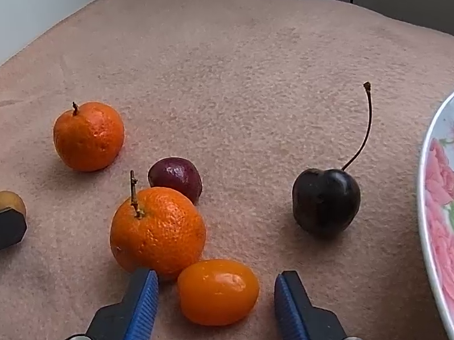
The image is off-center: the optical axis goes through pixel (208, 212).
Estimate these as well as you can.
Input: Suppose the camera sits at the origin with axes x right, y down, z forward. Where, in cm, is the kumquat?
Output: (0.2, 3.4, 11.3)
